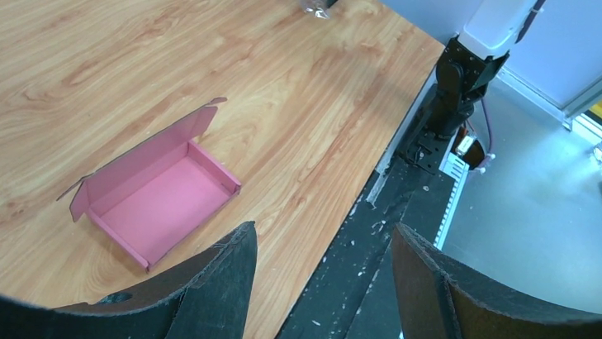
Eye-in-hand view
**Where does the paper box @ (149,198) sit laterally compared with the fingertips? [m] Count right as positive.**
-0.189

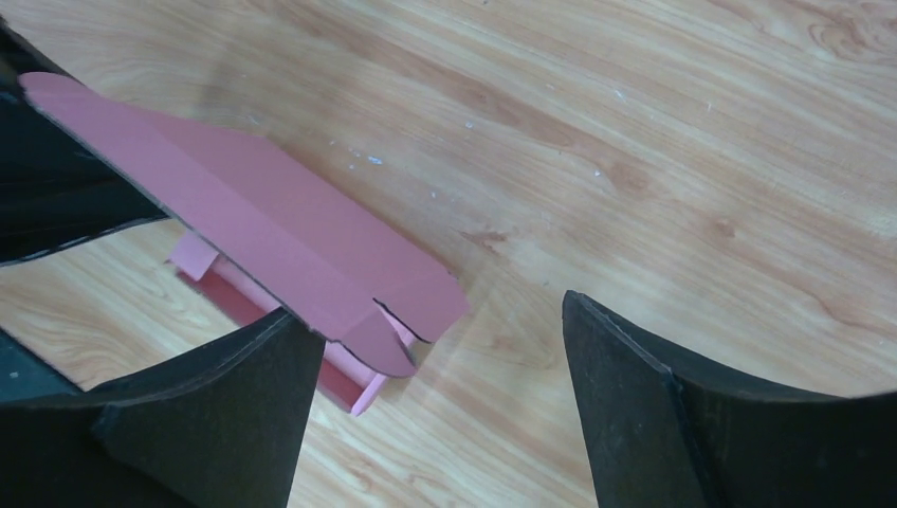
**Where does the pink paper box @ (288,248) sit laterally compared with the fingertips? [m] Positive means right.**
-0.044

